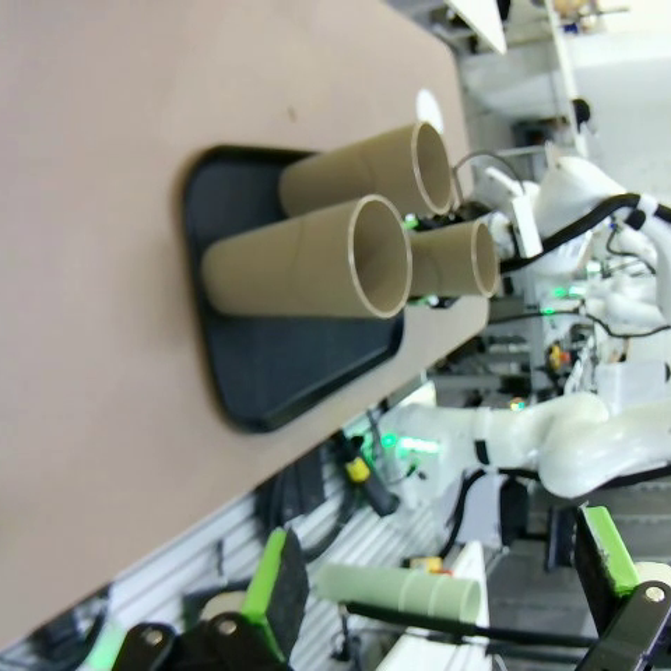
1. On screen, is the black tray at column 276, row 366 positioned down or up compared with the cup?
down
2. Please say whether the cup is narrow enough for gripper fingers that open to 40 millimetres. True or false?
false
3. Tell me whether the black tray at column 276, row 366 has to head closer to the camera or farther from the camera to reach the cup.
closer
